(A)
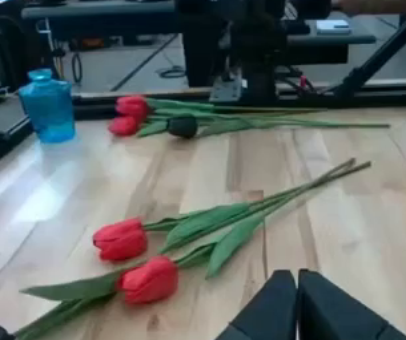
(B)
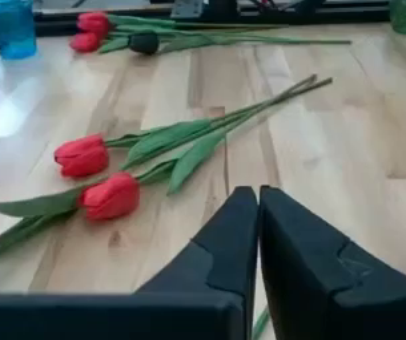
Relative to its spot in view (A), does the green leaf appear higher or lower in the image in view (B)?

higher

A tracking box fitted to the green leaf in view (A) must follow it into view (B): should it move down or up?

up

